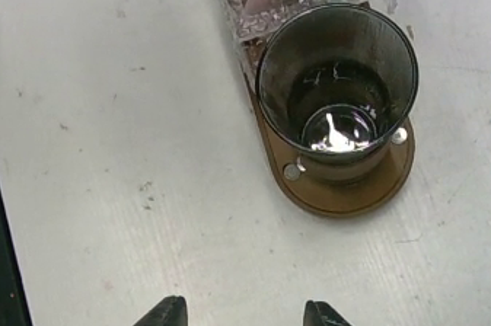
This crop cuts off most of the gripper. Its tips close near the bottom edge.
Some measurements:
how far ahead along the gripper direction is the dark cup at x=338, y=69
Roughly is fine. 0.21 metres
Estimate the left/right move needed to align the gripper with the dark cup at x=338, y=69. Roughly is fine. right 0.05 metres
